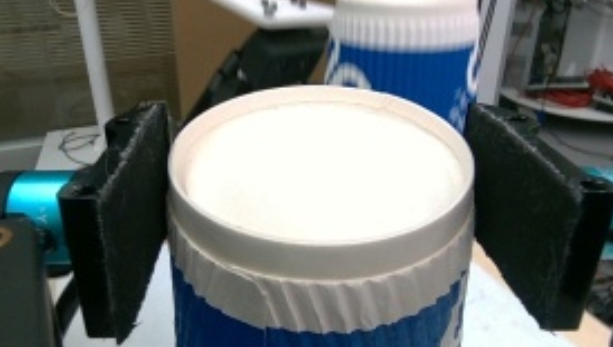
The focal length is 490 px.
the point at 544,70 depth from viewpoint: 113.7 inches
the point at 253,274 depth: 3.0 inches
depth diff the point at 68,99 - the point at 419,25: 86.7 inches
